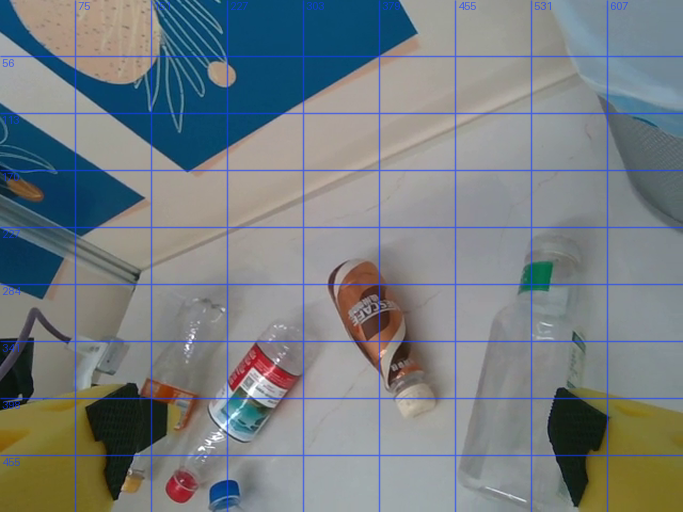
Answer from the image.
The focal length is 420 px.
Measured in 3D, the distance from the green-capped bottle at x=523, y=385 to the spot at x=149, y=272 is 811 mm.
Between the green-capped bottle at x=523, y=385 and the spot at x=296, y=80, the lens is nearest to the green-capped bottle at x=523, y=385.
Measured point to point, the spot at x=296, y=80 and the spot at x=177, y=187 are 312 mm apart.
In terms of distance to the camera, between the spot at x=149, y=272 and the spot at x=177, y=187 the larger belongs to the spot at x=149, y=272.
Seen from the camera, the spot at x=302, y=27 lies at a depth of 464 mm.
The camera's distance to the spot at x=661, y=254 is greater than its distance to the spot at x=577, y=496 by 238 mm.
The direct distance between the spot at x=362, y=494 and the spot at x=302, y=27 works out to 480 mm.
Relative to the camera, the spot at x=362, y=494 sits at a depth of 371 mm.
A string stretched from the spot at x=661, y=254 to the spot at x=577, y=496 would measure 316 mm.
